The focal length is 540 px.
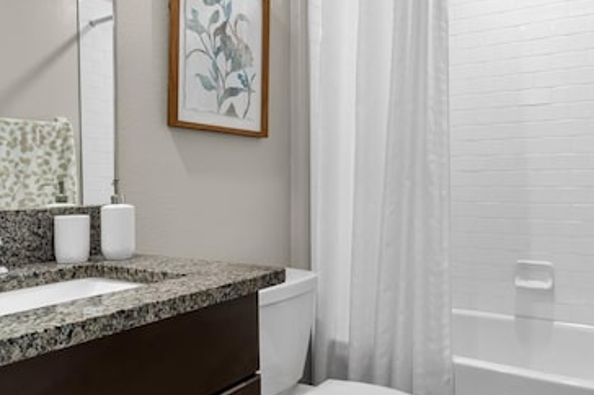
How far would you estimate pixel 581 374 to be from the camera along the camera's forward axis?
2316mm

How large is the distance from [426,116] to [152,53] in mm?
922

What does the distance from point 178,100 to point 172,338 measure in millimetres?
962

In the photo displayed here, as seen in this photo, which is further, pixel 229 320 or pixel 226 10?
pixel 226 10

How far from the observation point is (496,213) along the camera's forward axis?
2.60 meters

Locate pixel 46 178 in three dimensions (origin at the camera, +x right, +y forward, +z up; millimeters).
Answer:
(-594, 1365, 47)

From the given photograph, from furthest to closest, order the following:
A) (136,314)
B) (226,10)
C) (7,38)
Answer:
(226,10)
(7,38)
(136,314)

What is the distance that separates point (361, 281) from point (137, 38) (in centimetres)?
112

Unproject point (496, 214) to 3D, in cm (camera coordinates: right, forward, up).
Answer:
(98, 260, -8)

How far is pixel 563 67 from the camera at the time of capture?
240cm

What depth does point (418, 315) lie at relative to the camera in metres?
1.89

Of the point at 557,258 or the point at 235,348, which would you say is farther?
the point at 557,258

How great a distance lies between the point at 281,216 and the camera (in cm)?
224

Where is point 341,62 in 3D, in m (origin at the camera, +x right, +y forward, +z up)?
(0.18, 2.15, 0.54)

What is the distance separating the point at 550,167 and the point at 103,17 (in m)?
1.99

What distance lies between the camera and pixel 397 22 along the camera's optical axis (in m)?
1.93

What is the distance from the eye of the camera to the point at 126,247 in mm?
1406

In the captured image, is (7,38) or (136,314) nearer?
(136,314)

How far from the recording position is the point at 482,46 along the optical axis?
8.61 ft

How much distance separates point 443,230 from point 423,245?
9cm

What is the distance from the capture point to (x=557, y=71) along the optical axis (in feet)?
7.94

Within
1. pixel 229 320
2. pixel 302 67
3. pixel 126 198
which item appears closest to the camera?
pixel 229 320

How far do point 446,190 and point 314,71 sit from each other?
0.75 m
